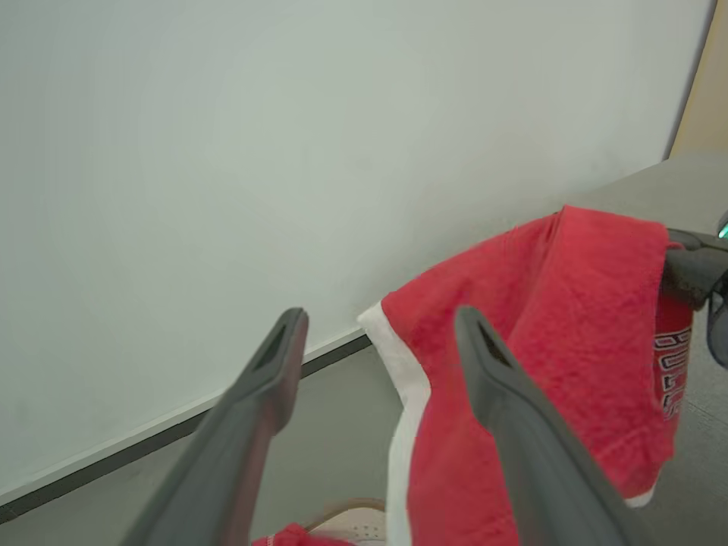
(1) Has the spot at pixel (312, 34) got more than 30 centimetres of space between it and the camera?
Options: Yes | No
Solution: Yes
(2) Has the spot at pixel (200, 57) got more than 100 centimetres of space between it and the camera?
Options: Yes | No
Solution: No
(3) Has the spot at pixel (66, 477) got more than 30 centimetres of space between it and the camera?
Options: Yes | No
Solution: Yes
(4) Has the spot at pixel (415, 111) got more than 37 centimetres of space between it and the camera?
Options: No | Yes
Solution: Yes
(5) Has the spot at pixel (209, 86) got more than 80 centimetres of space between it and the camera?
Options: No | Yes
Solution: No
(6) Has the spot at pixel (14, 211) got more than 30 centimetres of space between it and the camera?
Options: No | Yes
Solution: Yes
